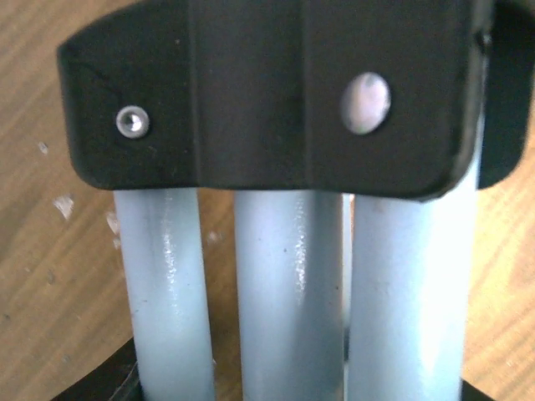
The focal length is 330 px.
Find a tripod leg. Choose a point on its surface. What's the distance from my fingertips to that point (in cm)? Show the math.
Where the fingertips would meet: pixel (268, 321), depth ~ 9.5 cm
Tripod leg: pixel (160, 229), depth ~ 5.9 cm
Ahead = object depth - fingertip depth = 5.9 - 9.5 = -3.6 cm
Right of the fingertips ~ -2.0 cm
Down from the fingertips ~ -3.0 cm
Total distance = sqrt(ahead**2 + right**2 + down**2) = sqrt((-3.6)**2 + (-2.0)**2 + (-3.0)**2) = 5.1 cm
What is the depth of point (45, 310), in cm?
9.7
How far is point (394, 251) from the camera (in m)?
0.04
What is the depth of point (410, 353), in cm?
4.7
